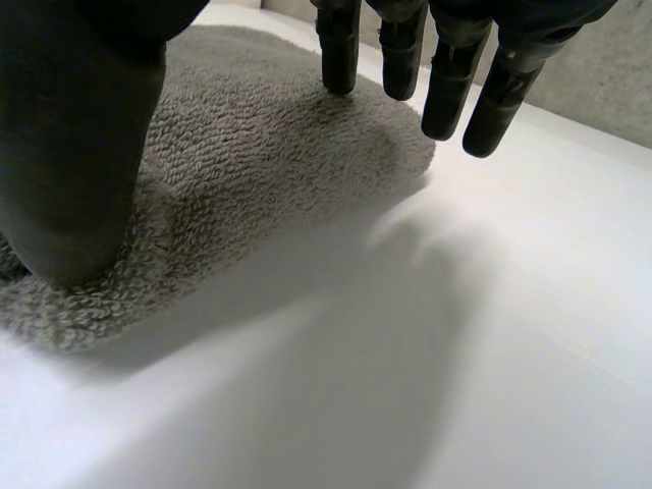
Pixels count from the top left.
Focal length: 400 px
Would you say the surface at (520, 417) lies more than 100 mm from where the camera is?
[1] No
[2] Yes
[2]
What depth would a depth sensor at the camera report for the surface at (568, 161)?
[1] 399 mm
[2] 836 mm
[1]
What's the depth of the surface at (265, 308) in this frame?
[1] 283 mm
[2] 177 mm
[2]
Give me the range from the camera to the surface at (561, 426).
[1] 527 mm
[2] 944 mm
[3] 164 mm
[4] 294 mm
[3]
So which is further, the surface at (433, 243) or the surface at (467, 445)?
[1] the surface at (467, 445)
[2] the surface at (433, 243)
[2]
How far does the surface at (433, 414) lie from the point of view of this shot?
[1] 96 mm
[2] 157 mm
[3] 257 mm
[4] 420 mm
[2]
